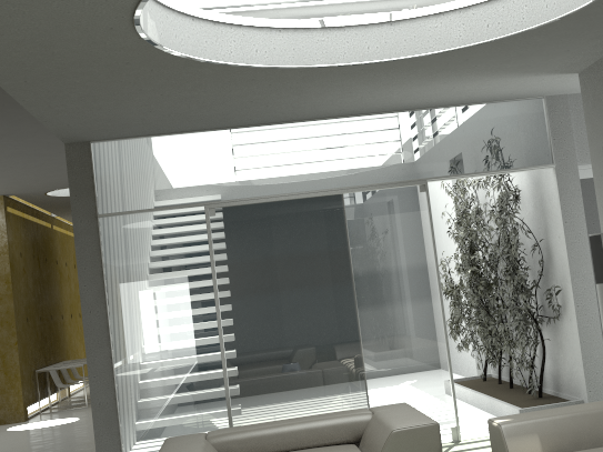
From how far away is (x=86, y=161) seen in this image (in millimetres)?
7825

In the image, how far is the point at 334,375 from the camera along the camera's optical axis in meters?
7.77

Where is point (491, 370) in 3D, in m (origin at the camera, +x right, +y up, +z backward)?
(2.15, -1.64, -11.05)

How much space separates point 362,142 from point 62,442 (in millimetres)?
5647

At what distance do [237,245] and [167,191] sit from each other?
695 mm

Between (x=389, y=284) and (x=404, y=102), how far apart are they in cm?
145

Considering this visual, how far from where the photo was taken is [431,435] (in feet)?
16.6

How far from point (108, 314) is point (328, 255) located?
1746 millimetres

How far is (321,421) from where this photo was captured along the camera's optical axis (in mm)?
5797

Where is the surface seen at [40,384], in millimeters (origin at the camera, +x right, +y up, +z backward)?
(-4070, -2486, -15959)

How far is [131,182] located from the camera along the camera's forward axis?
783 centimetres

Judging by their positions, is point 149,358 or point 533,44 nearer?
point 533,44

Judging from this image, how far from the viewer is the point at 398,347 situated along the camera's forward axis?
25.6ft

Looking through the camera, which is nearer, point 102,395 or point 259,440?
point 259,440

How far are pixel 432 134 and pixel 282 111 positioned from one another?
1.33m

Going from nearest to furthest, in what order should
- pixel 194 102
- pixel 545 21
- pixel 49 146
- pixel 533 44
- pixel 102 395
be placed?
pixel 545 21 → pixel 533 44 → pixel 194 102 → pixel 102 395 → pixel 49 146

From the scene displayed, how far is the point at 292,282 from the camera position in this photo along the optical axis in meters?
7.81

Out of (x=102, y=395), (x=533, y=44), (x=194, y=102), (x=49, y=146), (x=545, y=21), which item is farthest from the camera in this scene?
(x=49, y=146)

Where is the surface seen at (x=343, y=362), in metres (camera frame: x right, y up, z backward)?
(0.34, -1.08, -7.79)

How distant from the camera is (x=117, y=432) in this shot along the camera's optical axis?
7.68m

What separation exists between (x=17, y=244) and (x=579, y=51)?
1094 centimetres

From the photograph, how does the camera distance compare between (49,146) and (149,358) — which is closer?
(149,358)

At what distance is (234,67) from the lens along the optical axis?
232 inches
